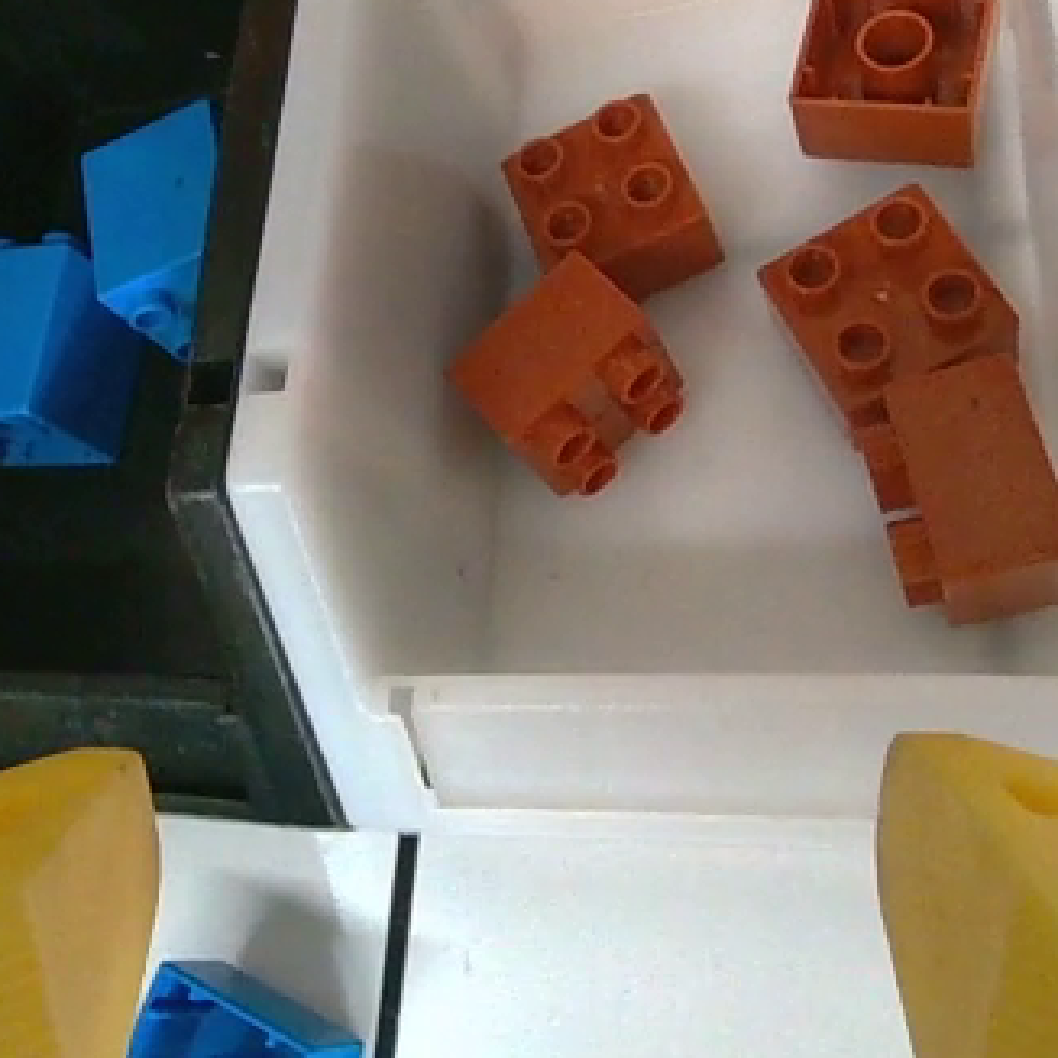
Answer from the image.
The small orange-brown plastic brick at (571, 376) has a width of 31 millimetres.
